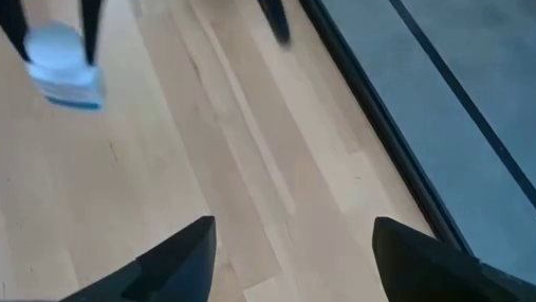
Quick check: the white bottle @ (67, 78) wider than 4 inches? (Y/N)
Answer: N
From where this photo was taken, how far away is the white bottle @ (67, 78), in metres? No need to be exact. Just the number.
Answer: 0.26
